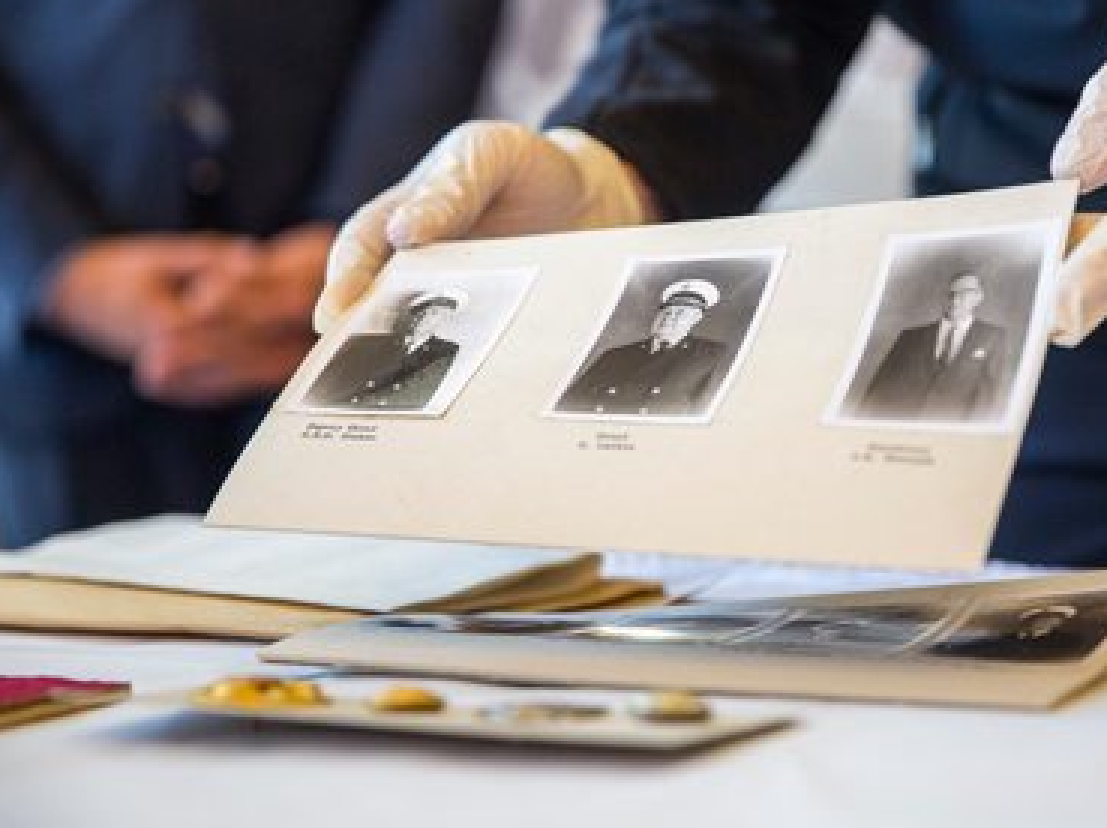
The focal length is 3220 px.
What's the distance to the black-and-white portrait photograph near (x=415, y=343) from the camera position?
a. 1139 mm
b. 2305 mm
a. 1139 mm
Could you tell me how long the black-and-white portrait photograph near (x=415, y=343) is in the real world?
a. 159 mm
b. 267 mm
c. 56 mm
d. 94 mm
d. 94 mm
